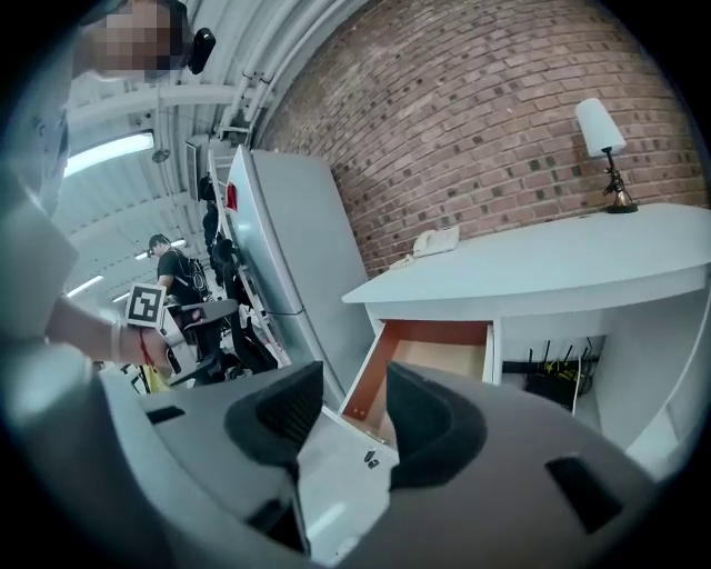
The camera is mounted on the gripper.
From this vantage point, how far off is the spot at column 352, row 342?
90.2cm
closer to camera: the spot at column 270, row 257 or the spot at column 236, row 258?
the spot at column 270, row 257
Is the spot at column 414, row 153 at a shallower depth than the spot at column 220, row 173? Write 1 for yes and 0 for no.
1
